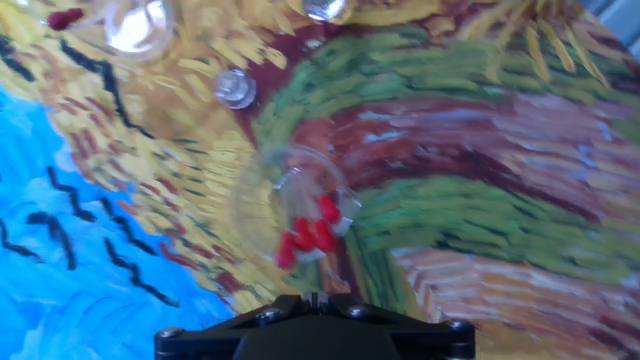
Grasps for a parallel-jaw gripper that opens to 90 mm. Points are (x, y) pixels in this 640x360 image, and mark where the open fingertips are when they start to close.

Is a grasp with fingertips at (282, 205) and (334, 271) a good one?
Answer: Yes

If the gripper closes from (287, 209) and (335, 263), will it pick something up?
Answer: Yes

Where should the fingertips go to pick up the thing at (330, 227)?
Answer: [[286, 212], [335, 261]]

